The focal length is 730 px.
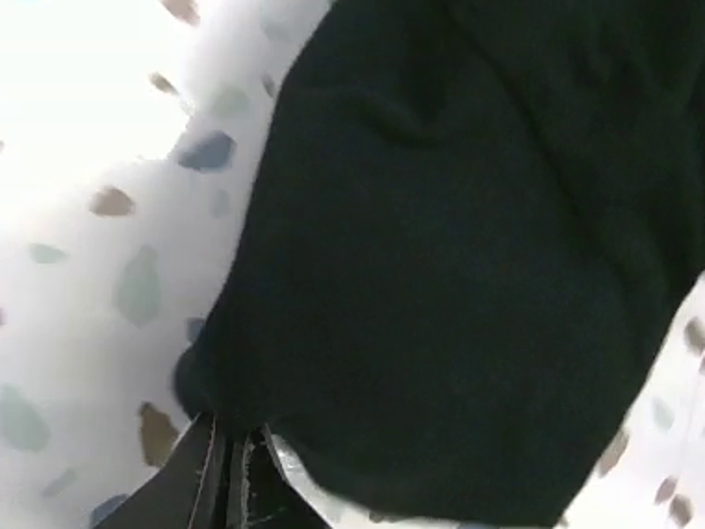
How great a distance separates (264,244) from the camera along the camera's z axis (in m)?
0.188

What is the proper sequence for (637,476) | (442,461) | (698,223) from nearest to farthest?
(442,461)
(698,223)
(637,476)

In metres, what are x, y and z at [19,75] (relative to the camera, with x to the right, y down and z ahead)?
(-0.082, -0.047, 0.172)

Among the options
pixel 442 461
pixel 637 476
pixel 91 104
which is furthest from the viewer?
pixel 637 476

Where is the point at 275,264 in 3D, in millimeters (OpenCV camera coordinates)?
(-20, 0, 188)

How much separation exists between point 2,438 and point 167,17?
11.7 centimetres

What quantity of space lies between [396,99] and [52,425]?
0.415ft

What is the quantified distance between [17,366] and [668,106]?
197mm

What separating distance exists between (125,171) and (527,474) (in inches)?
5.77

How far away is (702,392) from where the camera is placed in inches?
11.06

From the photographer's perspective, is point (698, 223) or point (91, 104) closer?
point (91, 104)

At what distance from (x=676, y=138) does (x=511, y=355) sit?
0.081m

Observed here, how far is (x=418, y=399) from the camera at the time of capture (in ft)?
0.660

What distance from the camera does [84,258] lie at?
0.595 ft

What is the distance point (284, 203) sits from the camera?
0.190 meters

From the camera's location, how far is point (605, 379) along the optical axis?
0.226 metres

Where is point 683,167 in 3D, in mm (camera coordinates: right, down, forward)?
(98, -28, 228)

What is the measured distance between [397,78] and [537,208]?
56 millimetres

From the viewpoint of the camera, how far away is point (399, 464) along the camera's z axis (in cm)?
20.3

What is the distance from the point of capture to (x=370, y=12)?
0.662ft

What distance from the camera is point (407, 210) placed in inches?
7.86

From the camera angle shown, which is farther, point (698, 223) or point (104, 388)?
point (698, 223)
